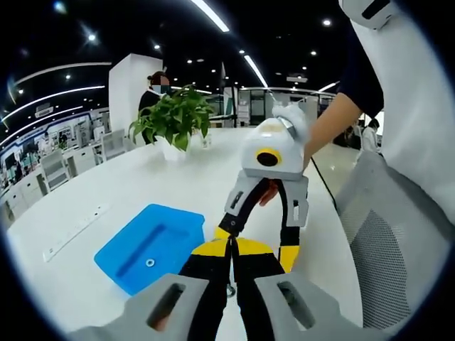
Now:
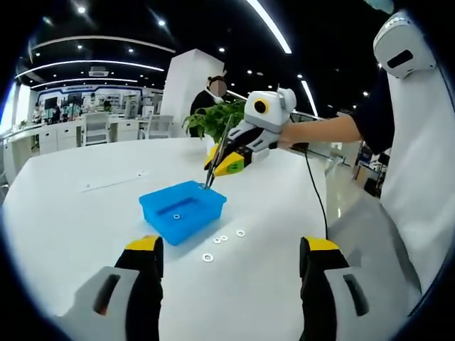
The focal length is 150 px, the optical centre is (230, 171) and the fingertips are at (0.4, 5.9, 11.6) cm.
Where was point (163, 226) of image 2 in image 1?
[135, 285]
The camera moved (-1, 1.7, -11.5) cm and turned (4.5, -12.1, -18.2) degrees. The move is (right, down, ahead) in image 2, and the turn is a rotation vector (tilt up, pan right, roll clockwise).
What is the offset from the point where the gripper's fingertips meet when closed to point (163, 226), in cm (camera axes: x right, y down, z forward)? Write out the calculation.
Match in image 1: (135, 285)
Lens distortion: too large to triangulate
Depth by eye ≈ 22.6 cm
Right of the camera ≈ -11.4 cm
Down from the camera ≈ 9.4 cm
Offset = (right, down, depth) - fingertips = (-11.4, 9.4, 22.6) - (0.4, 5.9, 11.6) = (-11.8, 3.5, 11.0) cm
Between the fingers? no
